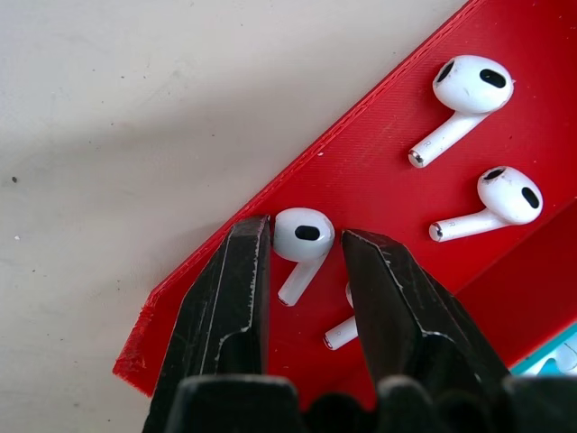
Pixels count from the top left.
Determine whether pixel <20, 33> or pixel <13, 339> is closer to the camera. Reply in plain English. That would be pixel <20, 33>.
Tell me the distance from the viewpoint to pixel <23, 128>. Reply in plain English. I'd say 0.088 m.
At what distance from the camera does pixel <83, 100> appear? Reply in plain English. I'd say 0.088 m.
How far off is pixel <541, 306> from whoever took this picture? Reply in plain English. Depth: 0.107 m.
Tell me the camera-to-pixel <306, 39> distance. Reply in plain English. It's 0.091 m away.
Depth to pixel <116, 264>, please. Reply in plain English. It's roughly 0.101 m from the lens.
